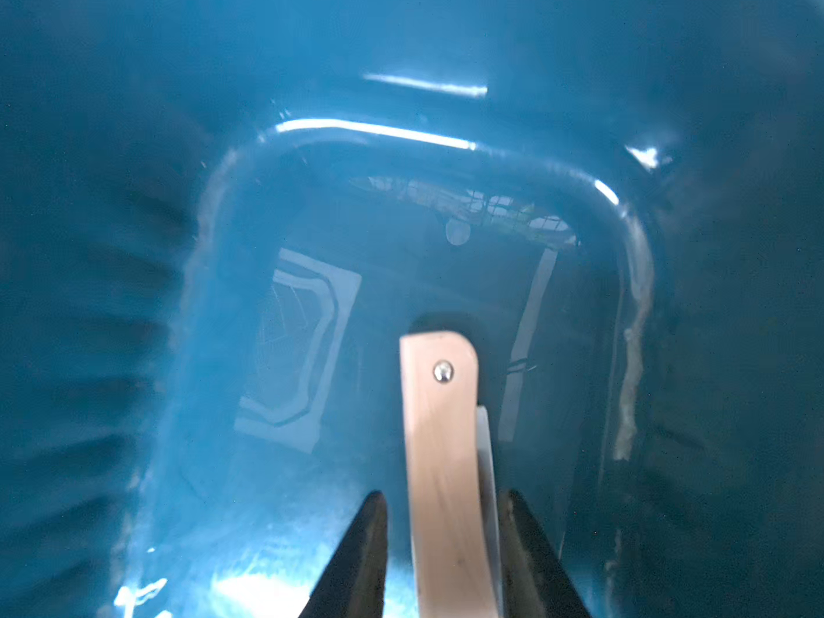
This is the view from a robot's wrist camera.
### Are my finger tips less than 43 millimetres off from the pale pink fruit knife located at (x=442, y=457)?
yes

